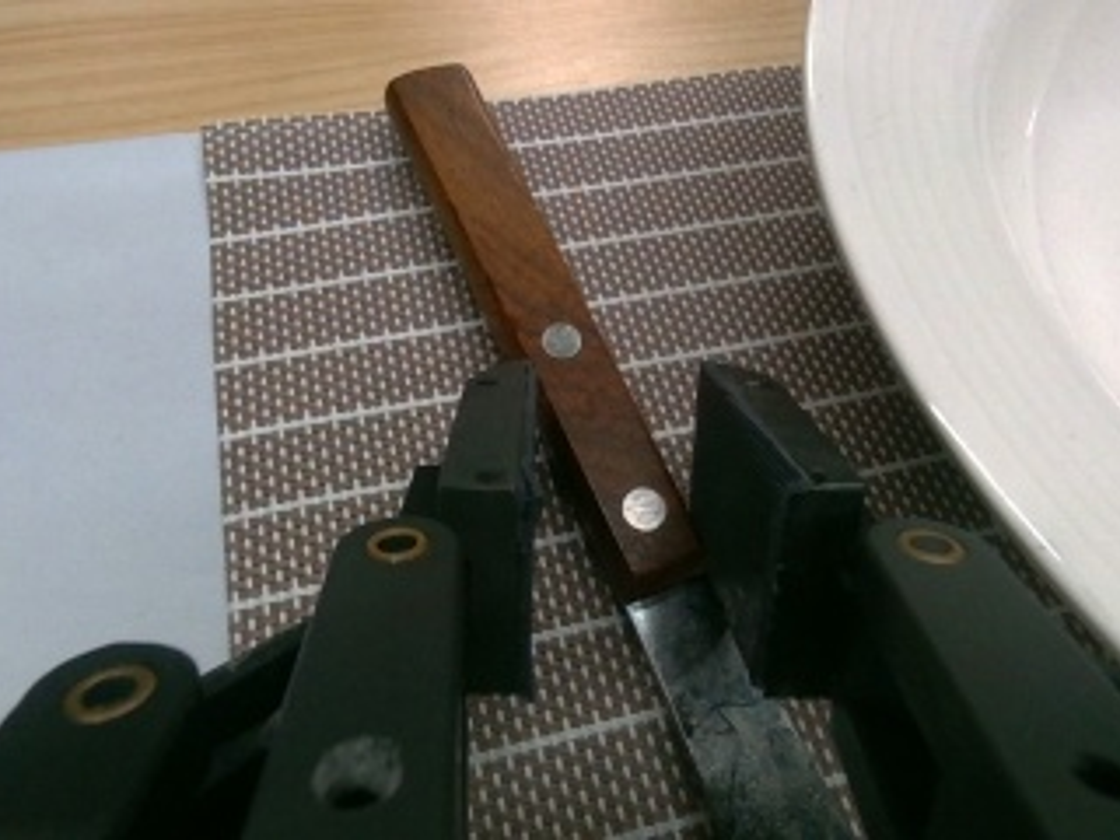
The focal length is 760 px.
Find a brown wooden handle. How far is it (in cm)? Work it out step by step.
Pixel: (530, 302)
Edges: (501, 346), (587, 307)
Size in pixels = √((587 − 501)² + (346 − 307)²) = 94 px
Real size ≈ 1.4 cm
Depth = focal length × real size / size in pixels = 760 × 1.4 / 94 = 11.3 cm
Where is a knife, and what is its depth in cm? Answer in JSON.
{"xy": [768, 799], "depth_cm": 9.1}
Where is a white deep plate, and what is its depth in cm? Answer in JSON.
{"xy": [1048, 131], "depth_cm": 13.2}
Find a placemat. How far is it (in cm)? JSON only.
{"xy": [666, 166], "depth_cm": 14.3}
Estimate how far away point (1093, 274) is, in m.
0.13
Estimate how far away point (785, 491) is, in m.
0.07
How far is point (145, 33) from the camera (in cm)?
18.3
